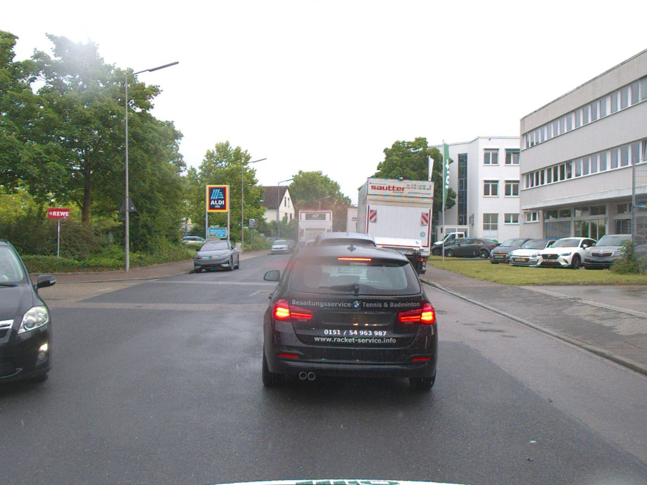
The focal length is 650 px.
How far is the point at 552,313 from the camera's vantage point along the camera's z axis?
14348 mm

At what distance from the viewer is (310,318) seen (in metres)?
6.01

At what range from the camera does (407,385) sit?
5999 mm

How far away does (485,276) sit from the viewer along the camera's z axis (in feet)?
81.5

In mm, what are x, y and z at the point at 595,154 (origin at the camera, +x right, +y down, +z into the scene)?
(20125, -6208, 48548)

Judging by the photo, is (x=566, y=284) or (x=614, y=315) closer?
(x=614, y=315)

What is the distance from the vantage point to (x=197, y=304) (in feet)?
49.5

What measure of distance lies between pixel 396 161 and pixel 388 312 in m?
74.4

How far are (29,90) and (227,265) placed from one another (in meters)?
11.7

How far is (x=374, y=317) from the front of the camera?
6.05 meters

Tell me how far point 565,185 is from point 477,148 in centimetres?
2580

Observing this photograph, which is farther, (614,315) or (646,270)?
(646,270)

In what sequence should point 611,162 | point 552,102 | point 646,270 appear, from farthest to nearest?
1. point 552,102
2. point 611,162
3. point 646,270

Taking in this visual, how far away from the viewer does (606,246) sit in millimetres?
27993

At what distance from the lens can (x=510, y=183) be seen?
255 feet

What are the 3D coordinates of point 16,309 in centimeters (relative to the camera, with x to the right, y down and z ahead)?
(-308, 64, 649)

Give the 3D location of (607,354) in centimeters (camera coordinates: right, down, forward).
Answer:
(420, 158, 973)

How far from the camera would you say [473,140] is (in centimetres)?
7945

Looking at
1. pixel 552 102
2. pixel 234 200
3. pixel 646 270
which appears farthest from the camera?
pixel 234 200

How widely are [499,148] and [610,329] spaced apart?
224ft

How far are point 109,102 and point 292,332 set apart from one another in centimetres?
2557

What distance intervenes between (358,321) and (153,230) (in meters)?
30.5

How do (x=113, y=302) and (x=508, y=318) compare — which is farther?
(x=113, y=302)
